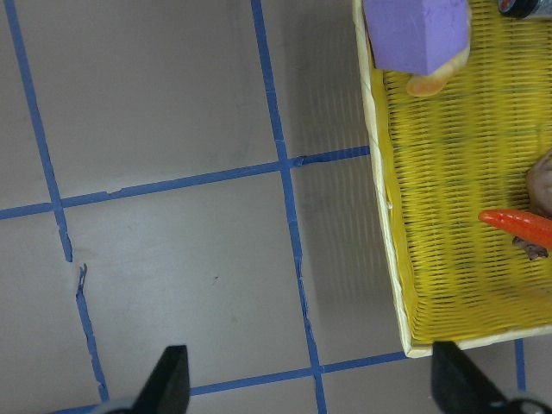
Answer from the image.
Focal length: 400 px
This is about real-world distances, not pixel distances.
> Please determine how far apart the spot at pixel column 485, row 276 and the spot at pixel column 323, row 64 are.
Close to 28.1 cm.
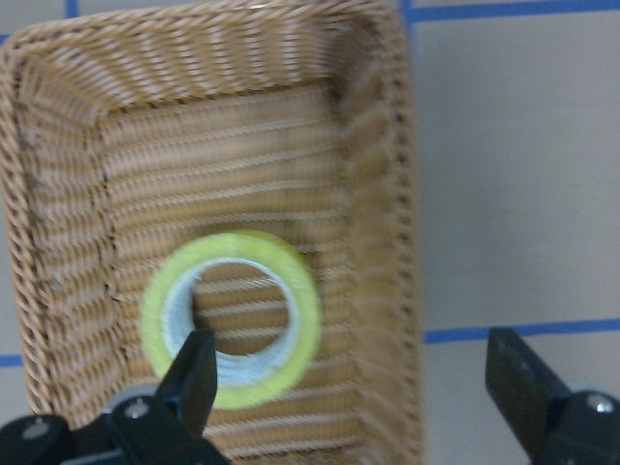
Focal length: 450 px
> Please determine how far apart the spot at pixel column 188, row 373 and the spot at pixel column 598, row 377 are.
Close to 35.1 cm.
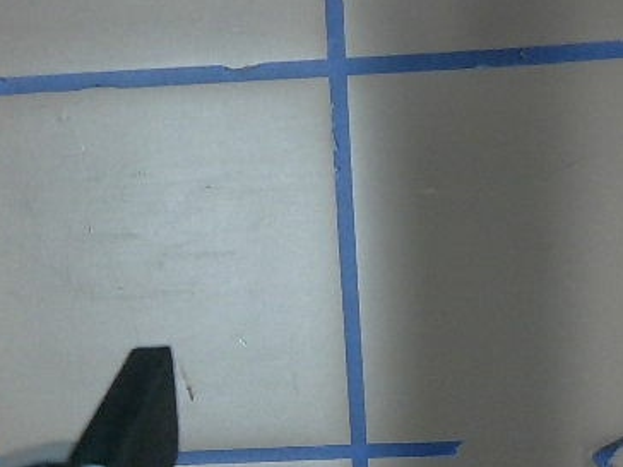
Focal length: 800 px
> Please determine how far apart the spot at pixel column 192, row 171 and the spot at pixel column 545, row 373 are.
Close to 23.8 cm.
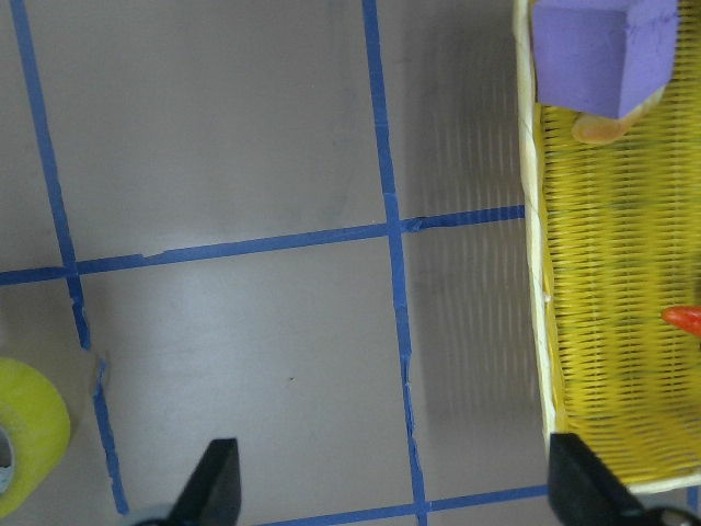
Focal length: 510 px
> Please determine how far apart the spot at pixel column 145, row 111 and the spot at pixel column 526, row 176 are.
Close to 26.0 cm.
